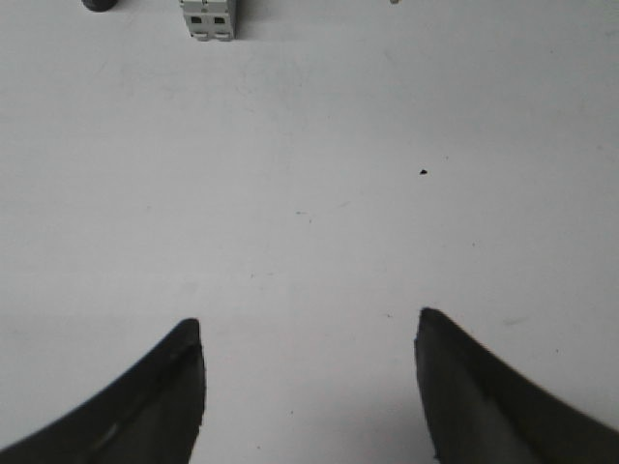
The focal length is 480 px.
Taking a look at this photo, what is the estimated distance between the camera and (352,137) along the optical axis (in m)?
0.364

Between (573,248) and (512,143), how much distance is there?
0.290ft

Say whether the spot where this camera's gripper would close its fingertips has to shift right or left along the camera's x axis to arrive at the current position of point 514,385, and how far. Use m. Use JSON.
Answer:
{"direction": "right", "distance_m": 0.032}

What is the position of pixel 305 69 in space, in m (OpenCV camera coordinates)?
(-0.001, -0.122, 0.383)

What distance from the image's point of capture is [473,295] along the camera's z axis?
0.325m

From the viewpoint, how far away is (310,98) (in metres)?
0.375

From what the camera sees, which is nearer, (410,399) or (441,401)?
(441,401)

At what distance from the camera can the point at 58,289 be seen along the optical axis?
0.323m

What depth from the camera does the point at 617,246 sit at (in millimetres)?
338

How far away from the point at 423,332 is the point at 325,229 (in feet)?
0.765

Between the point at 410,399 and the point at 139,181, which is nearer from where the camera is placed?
the point at 410,399

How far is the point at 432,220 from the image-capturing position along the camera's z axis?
34.2cm

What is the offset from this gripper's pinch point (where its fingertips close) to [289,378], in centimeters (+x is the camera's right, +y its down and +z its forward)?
(-1.4, 6.9, 18.9)

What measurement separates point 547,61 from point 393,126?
0.142 meters

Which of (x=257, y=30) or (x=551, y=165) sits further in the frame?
(x=257, y=30)

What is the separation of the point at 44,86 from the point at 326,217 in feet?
0.797

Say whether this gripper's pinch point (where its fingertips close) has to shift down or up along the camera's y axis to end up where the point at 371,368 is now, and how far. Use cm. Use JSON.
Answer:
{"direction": "down", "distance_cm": 6.4}

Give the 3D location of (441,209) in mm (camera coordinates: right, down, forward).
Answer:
(98, -8, 345)

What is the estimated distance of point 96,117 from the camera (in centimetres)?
36.6

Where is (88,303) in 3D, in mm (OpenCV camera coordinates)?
(-145, 55, 320)

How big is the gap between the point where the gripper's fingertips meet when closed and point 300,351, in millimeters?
202

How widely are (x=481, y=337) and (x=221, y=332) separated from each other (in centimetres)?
17.1

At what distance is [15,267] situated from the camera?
327 millimetres

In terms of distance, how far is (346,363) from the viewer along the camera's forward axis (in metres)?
0.309

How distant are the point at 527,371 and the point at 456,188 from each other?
0.434ft

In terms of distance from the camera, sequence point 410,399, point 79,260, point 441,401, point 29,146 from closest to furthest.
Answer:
1. point 441,401
2. point 410,399
3. point 79,260
4. point 29,146

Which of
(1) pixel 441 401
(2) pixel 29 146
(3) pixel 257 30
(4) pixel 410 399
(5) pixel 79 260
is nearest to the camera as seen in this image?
(1) pixel 441 401
